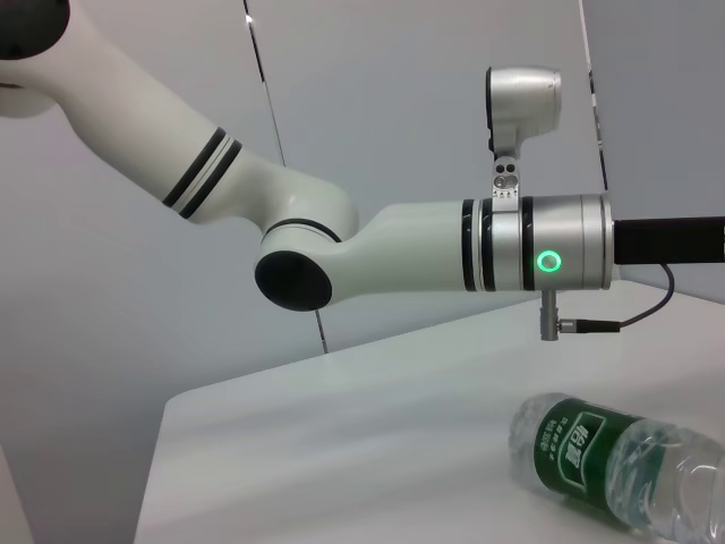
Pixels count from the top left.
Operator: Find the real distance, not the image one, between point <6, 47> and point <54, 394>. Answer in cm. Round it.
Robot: 52cm
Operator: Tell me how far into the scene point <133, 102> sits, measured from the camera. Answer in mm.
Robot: 428mm
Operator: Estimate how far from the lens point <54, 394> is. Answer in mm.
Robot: 807mm
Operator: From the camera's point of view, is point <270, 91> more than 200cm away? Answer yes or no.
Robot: no
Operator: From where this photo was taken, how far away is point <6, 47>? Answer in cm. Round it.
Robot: 39cm
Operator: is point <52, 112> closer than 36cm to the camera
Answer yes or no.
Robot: no
